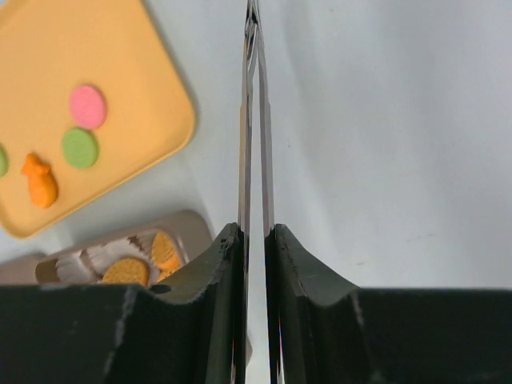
<question>From the fingertips, how far forward (along the gripper axis) is the yellow tray seen at x=59, y=44? (Unit: millimeters)</question>
<answer>243mm</answer>
<question>How far must the arm move sideways so the gripper is aligned with the pink cookie seen at x=88, y=106? (Unit: millimeters)</question>
<answer>176mm to the left</answer>
<question>I need the approach-axis distance from the fingertips to the pink cookie seen at x=88, y=106. (Unit: millimeters)</question>
<answer>192mm</answer>
<question>The orange fish cookie seen at x=43, y=190: how far in front of the fingers, along the direction the hand points? (Unit: millimeters)</question>
<answer>142mm</answer>
<question>How much do the fingers need to go left or right to get in line with the orange fish cookie seen at x=43, y=190? (Unit: millimeters)</question>
<answer>242mm to the left</answer>
<question>Is the gripper currently to the right of the yellow tray seen at x=59, y=44, so that it must move left? True or false?</question>
<answer>true</answer>
